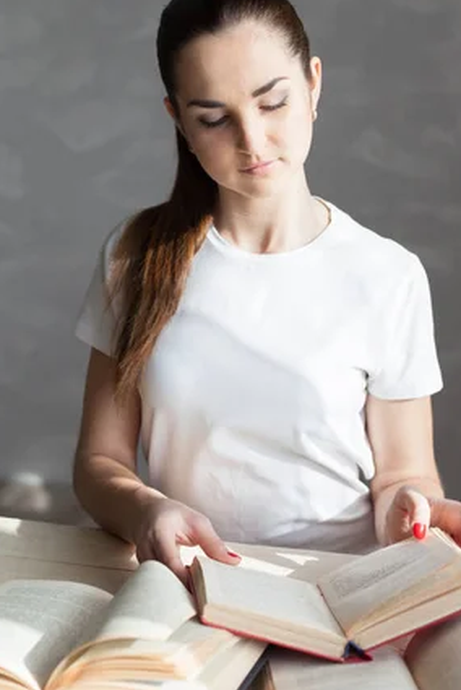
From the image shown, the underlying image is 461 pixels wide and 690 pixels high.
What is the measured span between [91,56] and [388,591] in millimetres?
2609

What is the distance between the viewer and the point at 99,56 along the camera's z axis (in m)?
3.32

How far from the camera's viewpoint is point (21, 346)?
3597mm

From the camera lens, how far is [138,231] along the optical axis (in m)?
1.55

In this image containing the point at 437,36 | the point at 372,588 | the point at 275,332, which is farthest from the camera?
the point at 437,36

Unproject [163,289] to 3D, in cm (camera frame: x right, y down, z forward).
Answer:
(-9, -7, 147)

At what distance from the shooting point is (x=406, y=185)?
10.3 feet

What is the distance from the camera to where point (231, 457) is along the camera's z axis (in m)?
1.46

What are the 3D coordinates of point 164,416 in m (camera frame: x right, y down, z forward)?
(-0.08, 0.09, 1.48)

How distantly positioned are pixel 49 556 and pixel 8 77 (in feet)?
7.97

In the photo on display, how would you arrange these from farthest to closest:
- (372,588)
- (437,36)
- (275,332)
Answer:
(437,36), (275,332), (372,588)

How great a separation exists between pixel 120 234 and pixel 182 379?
230 millimetres

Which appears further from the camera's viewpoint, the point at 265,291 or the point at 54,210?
the point at 54,210

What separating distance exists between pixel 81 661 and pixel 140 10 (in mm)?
2694

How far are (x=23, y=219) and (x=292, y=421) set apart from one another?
7.34 feet

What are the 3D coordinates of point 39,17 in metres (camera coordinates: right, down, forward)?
(-0.56, -0.96, 3.36)

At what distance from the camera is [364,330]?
146cm

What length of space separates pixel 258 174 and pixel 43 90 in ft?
7.11

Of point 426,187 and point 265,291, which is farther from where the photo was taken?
point 426,187

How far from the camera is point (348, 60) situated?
3101mm

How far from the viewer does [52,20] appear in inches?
132

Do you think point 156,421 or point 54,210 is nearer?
point 156,421

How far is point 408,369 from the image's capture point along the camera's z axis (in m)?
1.47
